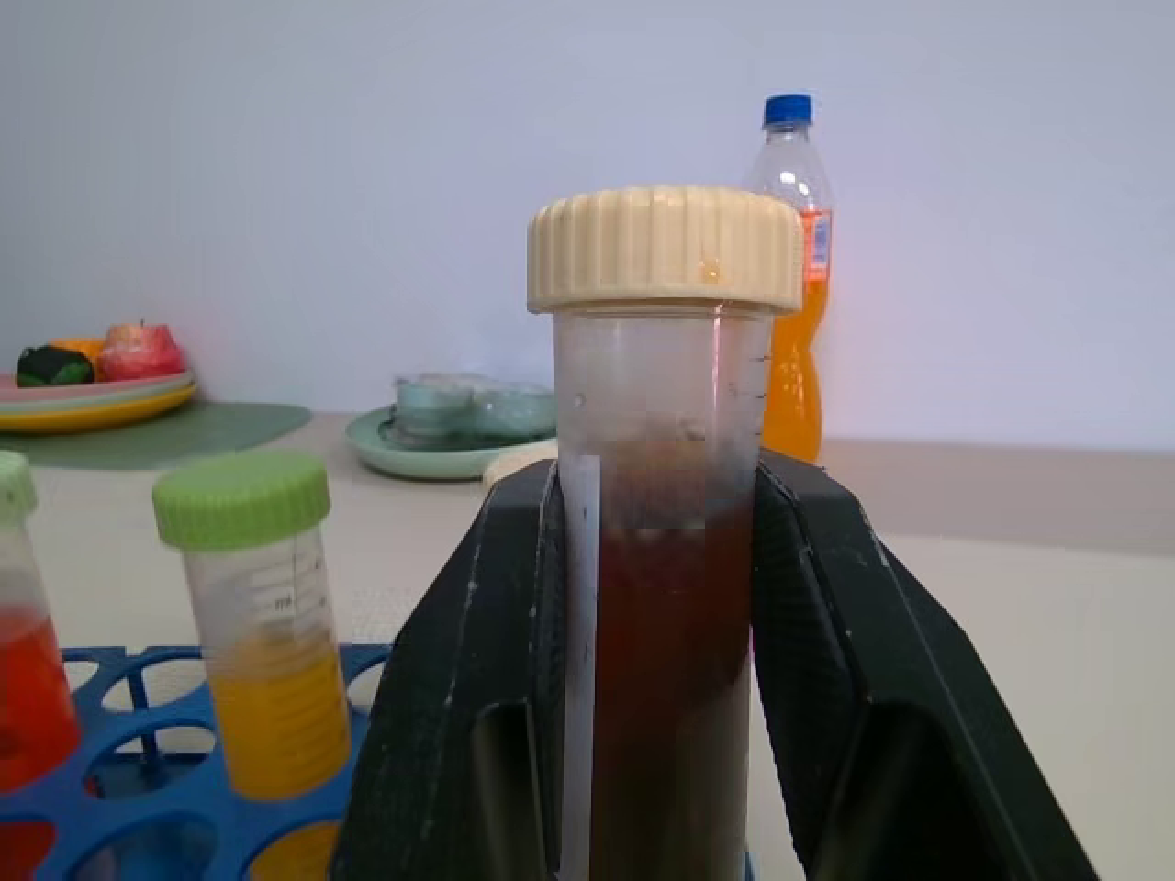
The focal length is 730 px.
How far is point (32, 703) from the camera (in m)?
0.167
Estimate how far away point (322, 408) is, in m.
0.738
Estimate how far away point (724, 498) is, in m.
0.082
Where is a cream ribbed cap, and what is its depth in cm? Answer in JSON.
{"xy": [650, 243], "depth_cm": 7.5}
